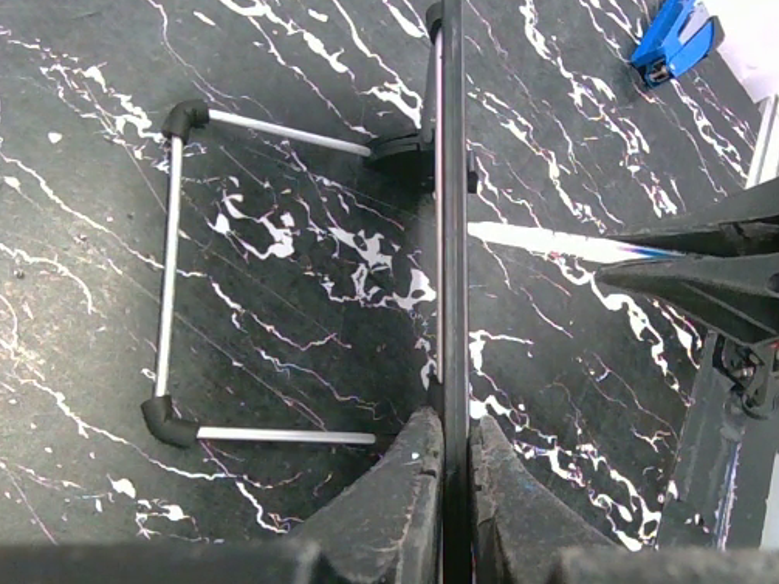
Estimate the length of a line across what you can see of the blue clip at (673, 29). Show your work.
True size ≈ 5.7 cm
Edge pixels: (659, 12), (699, 61)
Apparent size = √((699 - 659)² + (61 - 12)²) = 63 px
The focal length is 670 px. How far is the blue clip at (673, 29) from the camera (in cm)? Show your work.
Depth = focal length · true size / apparent size = 670 · 5.7 / 63 = 60.6 cm
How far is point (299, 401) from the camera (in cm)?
31.6
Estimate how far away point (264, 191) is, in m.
0.327
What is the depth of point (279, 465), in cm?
30.3
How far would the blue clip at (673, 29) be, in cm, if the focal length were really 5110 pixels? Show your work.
Depth = focal length · true size / apparent size = 5110 · 5.7 / 63 = 462.3 cm
